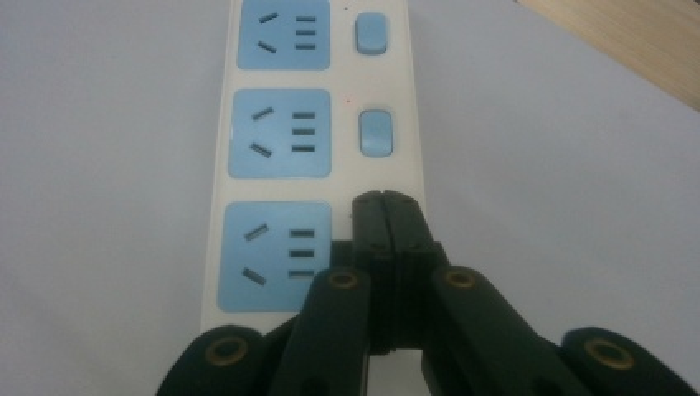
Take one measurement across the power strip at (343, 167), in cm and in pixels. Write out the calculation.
Physical size ≈ 7.0 cm
Edges: (217, 159), (422, 172)
Size in pixels = sqrt((422 - 217)^2 + (172 - 159)^2) = 205 px
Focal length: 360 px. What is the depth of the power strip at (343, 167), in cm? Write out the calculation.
Depth = focal length * physical size / size in pixels = 360 * 7.0 / 205 = 12.3 cm
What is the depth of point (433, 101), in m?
0.166
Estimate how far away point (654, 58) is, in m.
0.209
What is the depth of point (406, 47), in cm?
14.0
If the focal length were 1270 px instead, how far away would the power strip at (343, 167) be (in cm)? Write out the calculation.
Depth = focal length * physical size / size in pixels = 1270 * 7.0 / 205 = 43.4 cm
